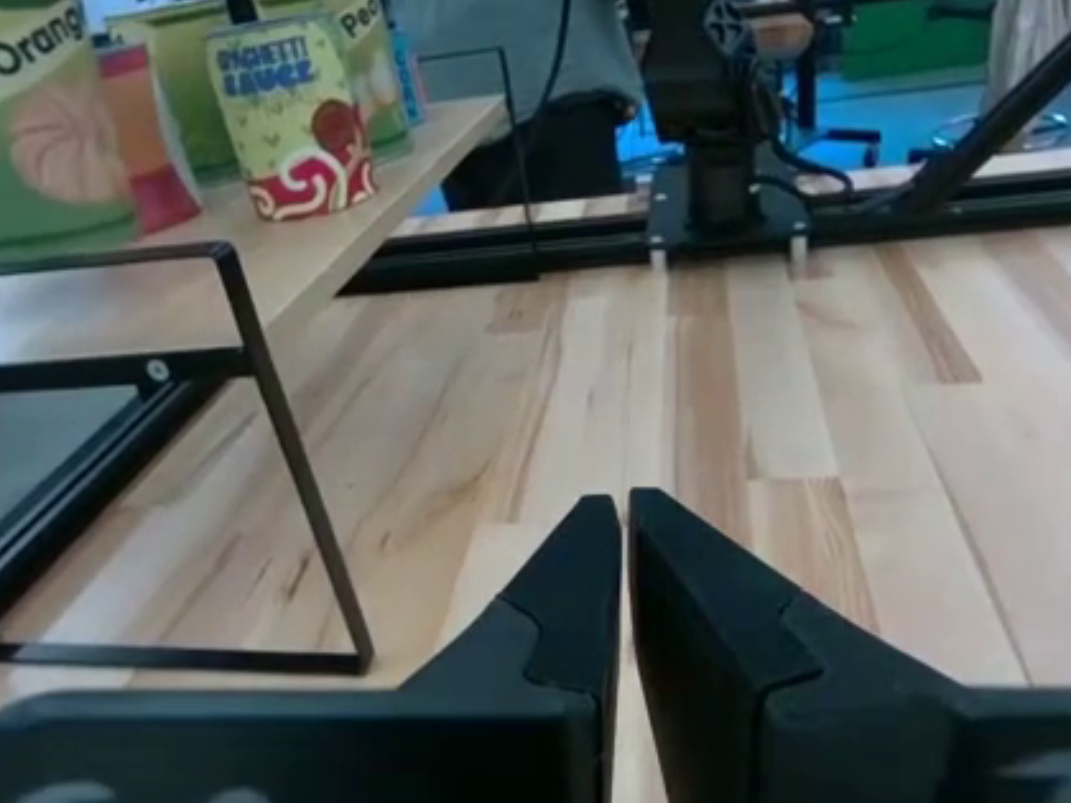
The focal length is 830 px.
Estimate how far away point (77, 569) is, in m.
0.423
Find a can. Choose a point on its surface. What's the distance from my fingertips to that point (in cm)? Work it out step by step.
Where the fingertips would meet: at (617, 526), depth ≈ 11.0 cm
Can: at (281, 80), depth ≈ 36.1 cm
Ahead = object depth − fingertip depth = 36.1 − 11.0 = 25.1 cm
Right of the fingertips ≈ -12.4 cm
Down from the fingertips ≈ -15.2 cm
Straight-line distance = √(ahead² + right² + down²) = √(25.1² + (-12.4)² + (-15.2)²) = 31.9 cm
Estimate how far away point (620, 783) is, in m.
0.273
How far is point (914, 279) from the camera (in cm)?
56.8
